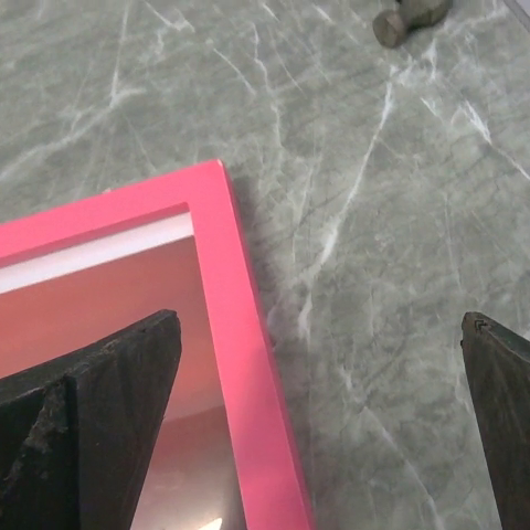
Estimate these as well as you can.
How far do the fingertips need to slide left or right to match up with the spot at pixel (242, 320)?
Left by 1.3 inches

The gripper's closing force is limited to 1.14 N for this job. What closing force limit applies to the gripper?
1.14 N

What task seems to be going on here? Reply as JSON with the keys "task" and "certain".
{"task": "gripper positioned over a framed item, possibly to pick it up or move it", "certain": false}

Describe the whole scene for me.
Two dark gripper fingers reach in from the bottom corners over a grey surface with white marble-like veins. A bright pink frame with a shiny reddish panel and a white strip inside it fills the lower left. A small dark, knobbly object is partly visible at the top edge.

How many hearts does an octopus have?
An octopus has three hearts.

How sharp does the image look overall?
Slightly soft and grainy

